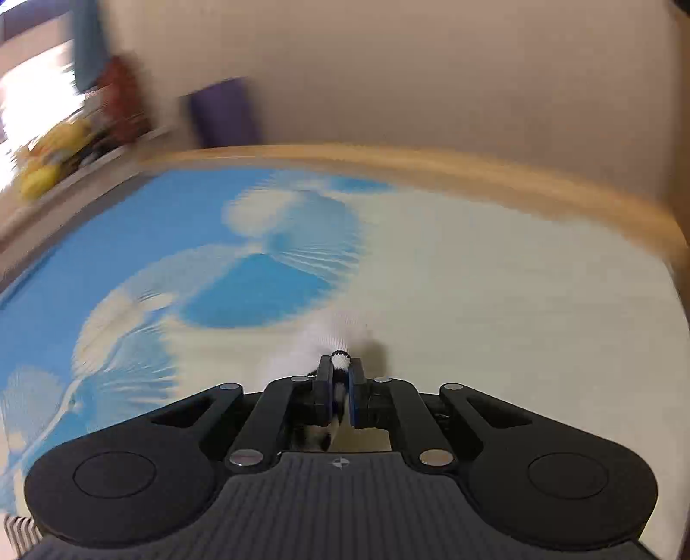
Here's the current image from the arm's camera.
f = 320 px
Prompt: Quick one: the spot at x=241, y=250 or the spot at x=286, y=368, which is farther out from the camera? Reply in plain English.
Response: Of the spot at x=286, y=368 and the spot at x=241, y=250, the one farther from the camera is the spot at x=241, y=250.

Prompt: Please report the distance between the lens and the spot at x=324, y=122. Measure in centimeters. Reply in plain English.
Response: The spot at x=324, y=122 sits 89.7 cm from the camera.

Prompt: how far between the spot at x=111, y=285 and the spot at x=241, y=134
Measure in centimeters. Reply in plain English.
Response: The distance separating the spot at x=111, y=285 and the spot at x=241, y=134 is roughly 72.4 cm.

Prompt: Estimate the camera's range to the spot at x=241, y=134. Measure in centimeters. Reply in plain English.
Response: The z-distance from the camera to the spot at x=241, y=134 is 95.0 cm.

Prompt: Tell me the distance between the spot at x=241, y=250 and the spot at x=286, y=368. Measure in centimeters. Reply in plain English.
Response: distance from the spot at x=241, y=250 to the spot at x=286, y=368 is roughly 22.0 cm

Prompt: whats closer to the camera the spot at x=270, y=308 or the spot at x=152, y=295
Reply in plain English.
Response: Of the spot at x=152, y=295 and the spot at x=270, y=308, the one nearer the lens is the spot at x=270, y=308.

